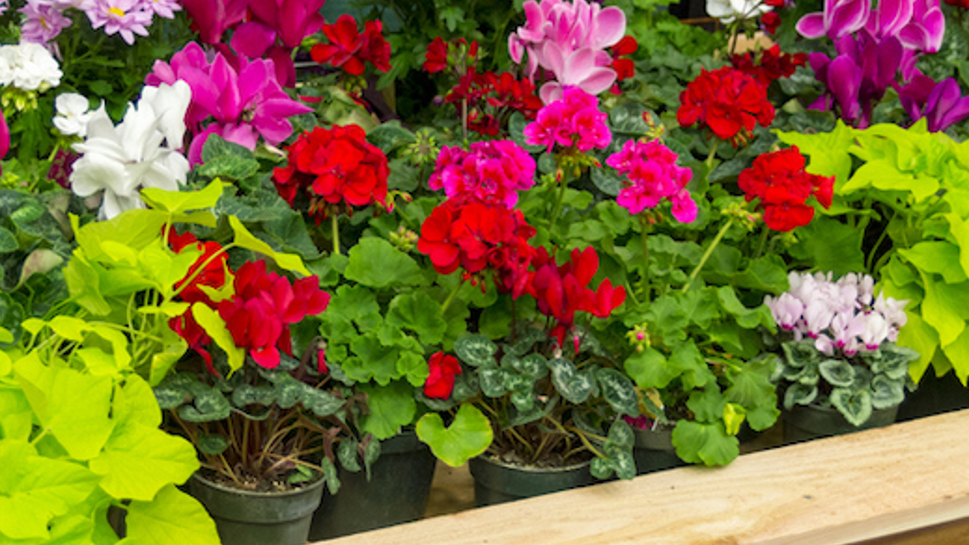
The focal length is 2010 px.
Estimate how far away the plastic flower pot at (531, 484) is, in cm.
174.4
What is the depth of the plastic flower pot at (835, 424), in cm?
187.4
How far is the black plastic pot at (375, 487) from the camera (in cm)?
172.8
